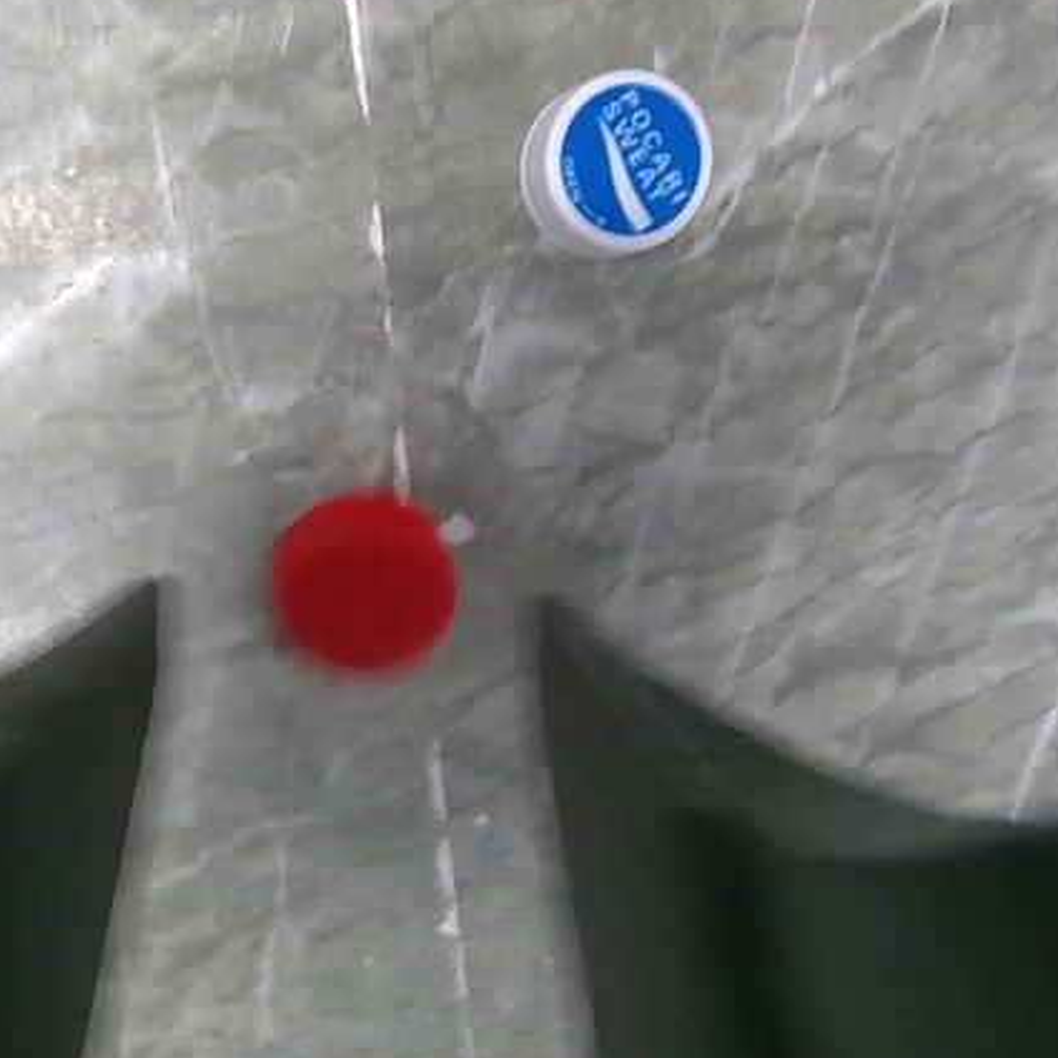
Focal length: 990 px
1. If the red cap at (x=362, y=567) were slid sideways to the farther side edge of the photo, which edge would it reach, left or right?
Right.
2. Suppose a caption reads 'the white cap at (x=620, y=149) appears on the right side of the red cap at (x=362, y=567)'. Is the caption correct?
Yes.
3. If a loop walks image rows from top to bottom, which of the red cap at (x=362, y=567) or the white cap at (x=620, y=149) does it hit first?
The white cap.
